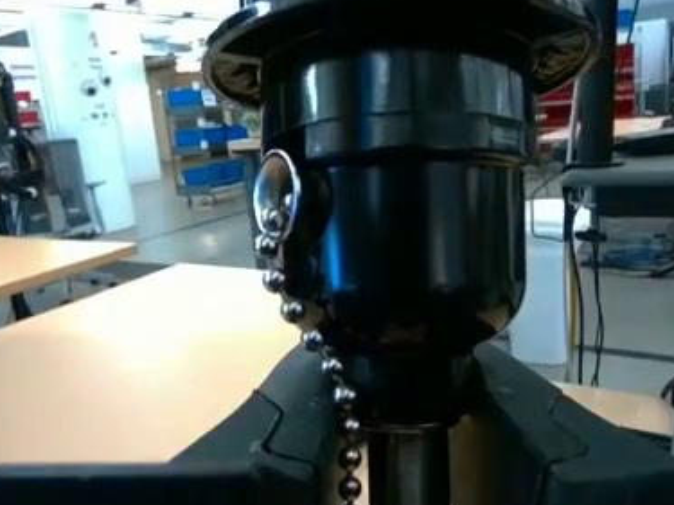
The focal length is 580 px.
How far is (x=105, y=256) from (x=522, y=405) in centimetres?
148.8

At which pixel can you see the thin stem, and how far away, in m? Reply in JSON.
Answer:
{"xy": [403, 471], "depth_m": 0.083}

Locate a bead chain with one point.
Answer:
[329,371]

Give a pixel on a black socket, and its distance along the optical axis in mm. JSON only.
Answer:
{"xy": [387, 148], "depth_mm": 73}

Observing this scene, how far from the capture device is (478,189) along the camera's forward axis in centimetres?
7.7

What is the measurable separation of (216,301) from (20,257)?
70.6 centimetres

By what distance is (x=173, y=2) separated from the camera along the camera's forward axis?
4994 millimetres

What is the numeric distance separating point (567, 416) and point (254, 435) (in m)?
0.036

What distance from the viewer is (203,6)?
4.986 meters

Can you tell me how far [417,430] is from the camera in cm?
8.1

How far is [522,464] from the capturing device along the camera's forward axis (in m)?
0.062

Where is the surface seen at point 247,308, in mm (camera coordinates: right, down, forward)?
(-165, 102, 1073)

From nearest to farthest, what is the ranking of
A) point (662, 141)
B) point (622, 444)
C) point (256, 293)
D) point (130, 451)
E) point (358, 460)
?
point (622, 444)
point (358, 460)
point (130, 451)
point (662, 141)
point (256, 293)

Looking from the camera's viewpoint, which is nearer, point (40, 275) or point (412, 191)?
point (412, 191)

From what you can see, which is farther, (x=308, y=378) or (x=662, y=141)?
(x=662, y=141)

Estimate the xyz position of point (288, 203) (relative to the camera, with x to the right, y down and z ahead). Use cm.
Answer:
(-0.7, -0.7, 7.8)

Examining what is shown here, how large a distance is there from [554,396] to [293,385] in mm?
34

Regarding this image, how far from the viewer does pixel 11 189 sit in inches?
101.35

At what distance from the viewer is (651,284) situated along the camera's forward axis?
297.1cm

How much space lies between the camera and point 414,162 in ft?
0.245
